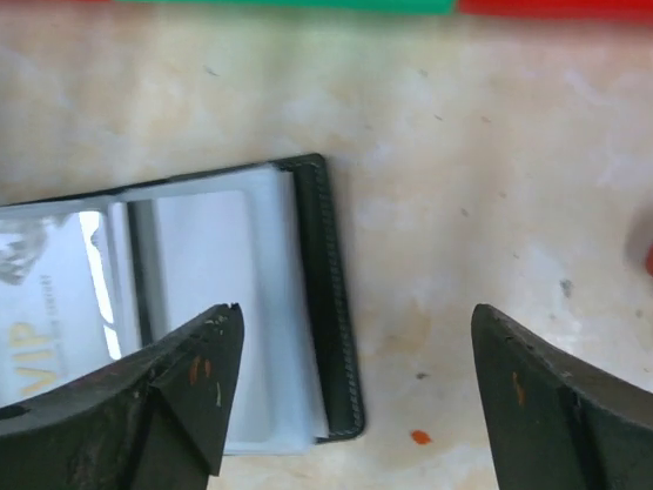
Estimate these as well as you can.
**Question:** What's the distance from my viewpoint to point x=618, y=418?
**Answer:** 6.6 centimetres

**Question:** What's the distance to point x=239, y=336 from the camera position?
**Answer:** 14.1 centimetres

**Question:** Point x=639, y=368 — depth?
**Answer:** 16.8 centimetres

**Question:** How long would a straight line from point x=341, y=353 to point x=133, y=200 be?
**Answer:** 9.0 centimetres

